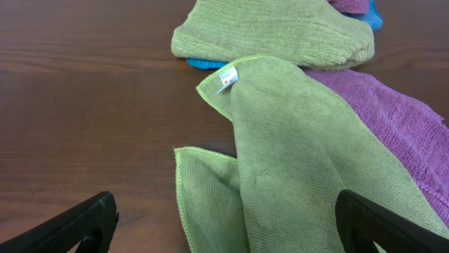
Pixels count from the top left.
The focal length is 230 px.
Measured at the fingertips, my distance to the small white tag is 0.182 m.
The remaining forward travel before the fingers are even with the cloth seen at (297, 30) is 0.206 m.
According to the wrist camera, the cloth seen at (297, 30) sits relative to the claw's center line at 0.062 m up.
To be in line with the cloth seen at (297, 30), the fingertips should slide 0.083 m right.
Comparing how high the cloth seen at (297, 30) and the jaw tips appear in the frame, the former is higher.
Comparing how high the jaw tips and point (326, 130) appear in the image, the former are lower.
